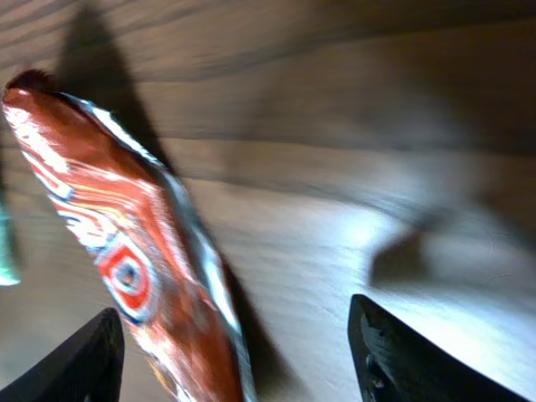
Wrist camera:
Operator: am I lined up on the packet at column 120, row 199 to within 1.8 centimetres
(yes/no)
Robot: no
Operator: Project the fingertip-to-packet at column 120, row 199 vector onto the approach axis: how long is it? Reply in plain English.
Robot: Projected onto the approach axis, the distance from the fingertips to the packet at column 120, row 199 comes to 4.4 centimetres.
